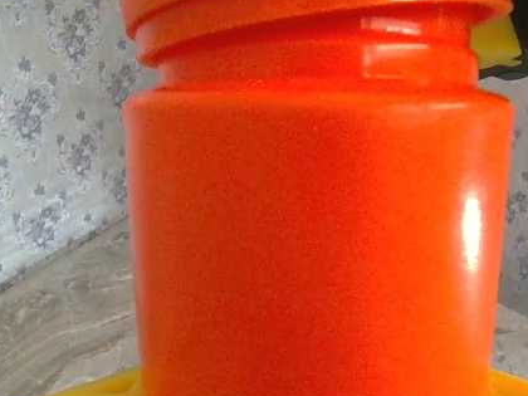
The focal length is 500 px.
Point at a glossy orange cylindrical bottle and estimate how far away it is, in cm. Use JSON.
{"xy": [311, 286], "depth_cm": 5.1}
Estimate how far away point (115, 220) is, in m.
0.623
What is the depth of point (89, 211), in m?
0.577
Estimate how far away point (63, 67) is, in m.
0.465
